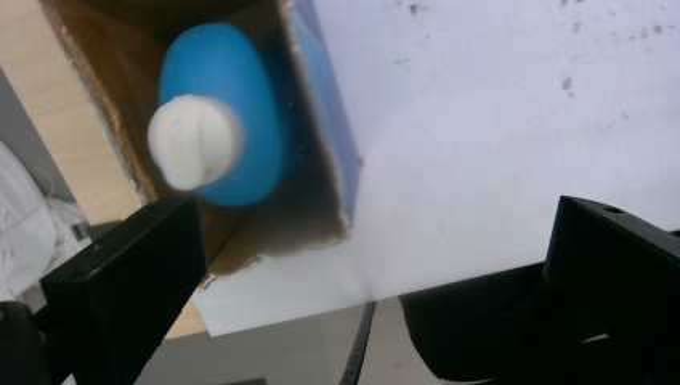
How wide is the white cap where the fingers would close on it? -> Something like 1.3 inches.
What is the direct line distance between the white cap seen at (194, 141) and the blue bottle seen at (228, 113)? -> Roughly 0.8 inches in a straight line.
